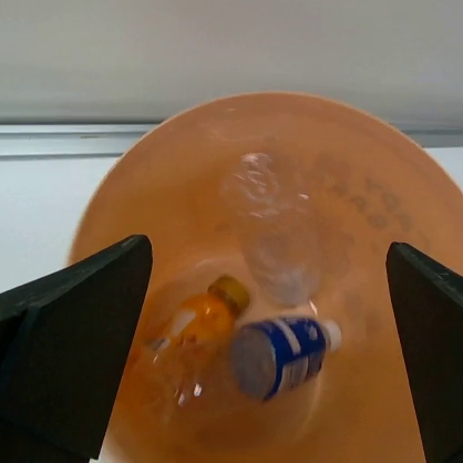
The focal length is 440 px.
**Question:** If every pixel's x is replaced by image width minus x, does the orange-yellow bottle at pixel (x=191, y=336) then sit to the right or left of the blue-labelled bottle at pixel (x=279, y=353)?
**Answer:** right

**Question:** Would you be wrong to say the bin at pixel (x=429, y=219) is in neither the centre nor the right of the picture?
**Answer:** yes

